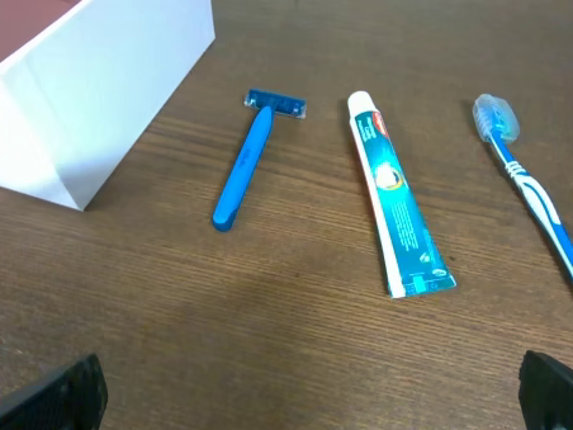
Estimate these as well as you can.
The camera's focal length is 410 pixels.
Question: How far left or right, up or down, and forward or back must the fingertips move to reach the blue toothbrush at (497, 122)? Report lengths in inches.
Answer: 5 inches to the right, 1 inch up, 9 inches forward

Question: how much to nudge the hand left or right for the toothpaste tube at (417, 274)
Report lengths in inches.
Answer: 2 inches to the right

Question: Would a 6 inches advance of the TCP along its approach vector fall short of the toothpaste tube at (417, 274)? Reply YES or NO.
Answer: NO

